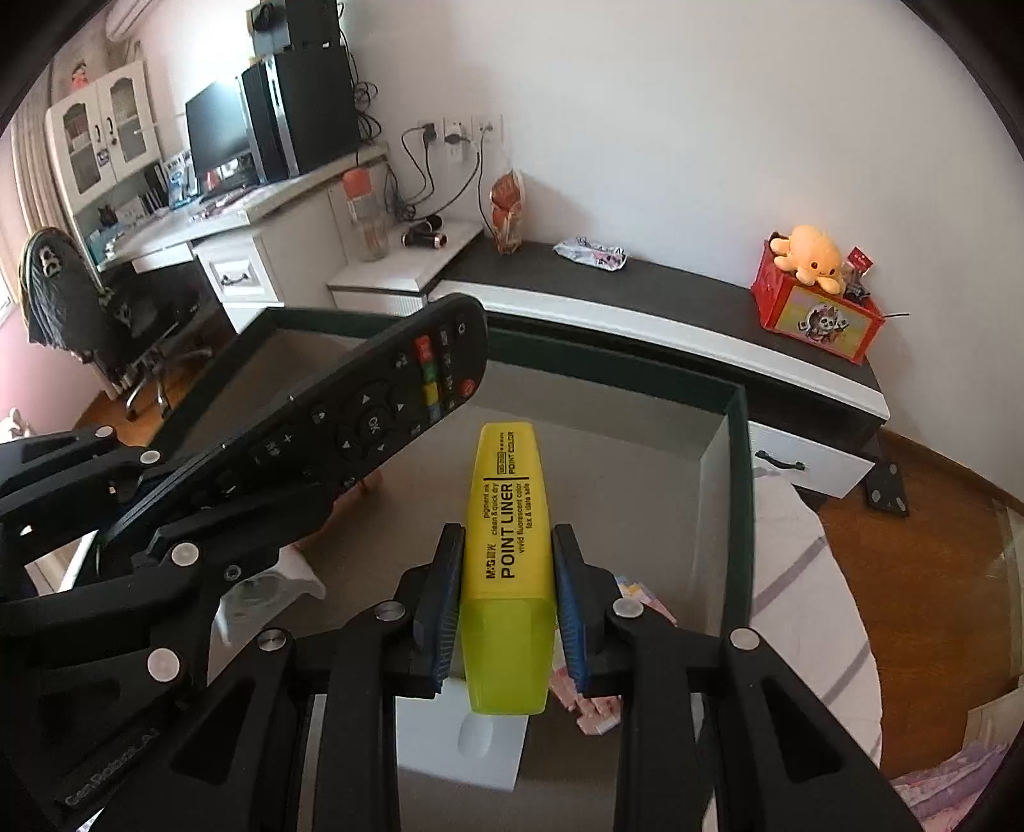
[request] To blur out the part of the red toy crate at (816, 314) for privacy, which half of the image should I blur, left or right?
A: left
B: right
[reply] B
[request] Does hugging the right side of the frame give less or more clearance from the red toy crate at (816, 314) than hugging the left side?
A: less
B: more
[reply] A
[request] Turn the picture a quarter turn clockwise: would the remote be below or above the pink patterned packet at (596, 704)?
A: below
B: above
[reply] B
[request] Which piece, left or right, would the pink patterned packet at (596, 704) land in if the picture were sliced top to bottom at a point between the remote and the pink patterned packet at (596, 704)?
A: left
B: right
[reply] B
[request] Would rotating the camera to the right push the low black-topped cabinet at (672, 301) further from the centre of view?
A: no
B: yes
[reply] A
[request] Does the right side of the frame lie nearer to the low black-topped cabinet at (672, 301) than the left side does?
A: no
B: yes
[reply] B
